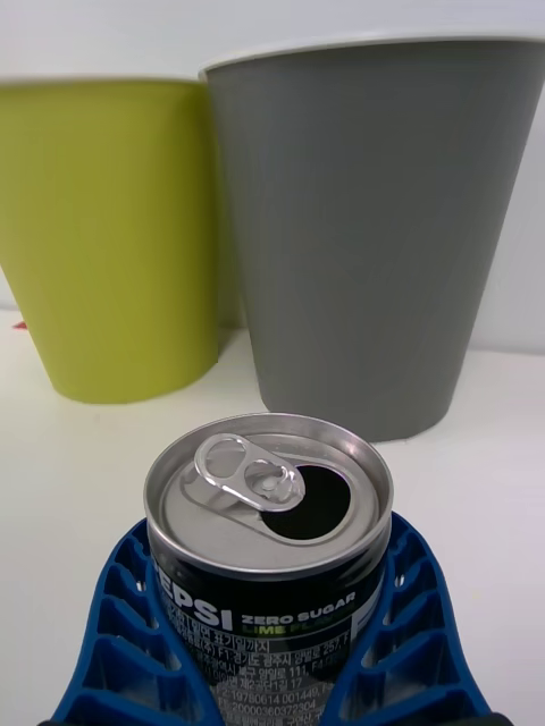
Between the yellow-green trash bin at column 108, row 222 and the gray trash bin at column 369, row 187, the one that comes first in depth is the gray trash bin.
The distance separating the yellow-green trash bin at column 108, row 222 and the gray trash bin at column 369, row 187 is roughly 17.6 centimeters.
